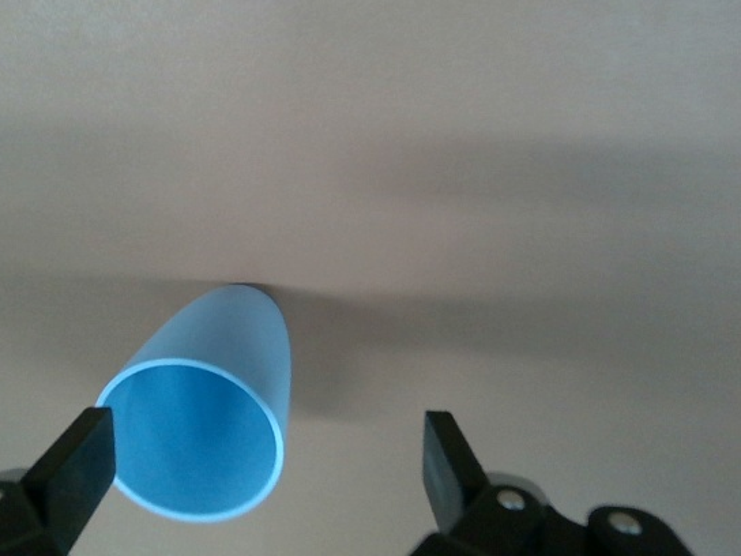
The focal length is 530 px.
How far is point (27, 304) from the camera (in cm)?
31.9
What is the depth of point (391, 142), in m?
0.273
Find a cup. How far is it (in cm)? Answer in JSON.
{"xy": [200, 398], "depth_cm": 27.5}
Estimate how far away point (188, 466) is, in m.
0.241
